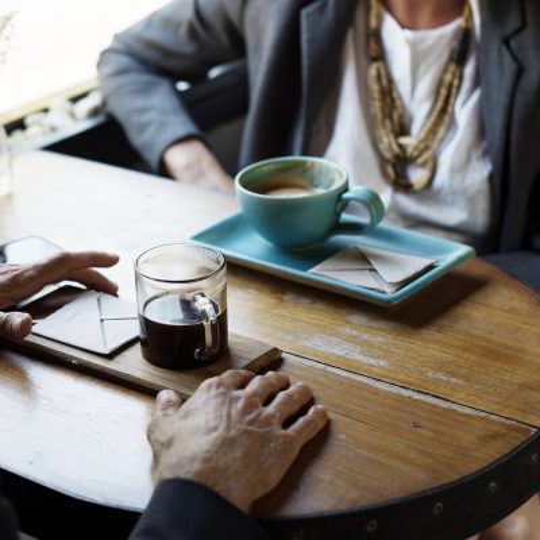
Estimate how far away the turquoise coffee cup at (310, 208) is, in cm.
135.8
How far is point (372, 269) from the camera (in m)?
1.29
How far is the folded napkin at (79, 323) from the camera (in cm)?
120.0
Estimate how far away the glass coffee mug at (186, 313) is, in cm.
110.0
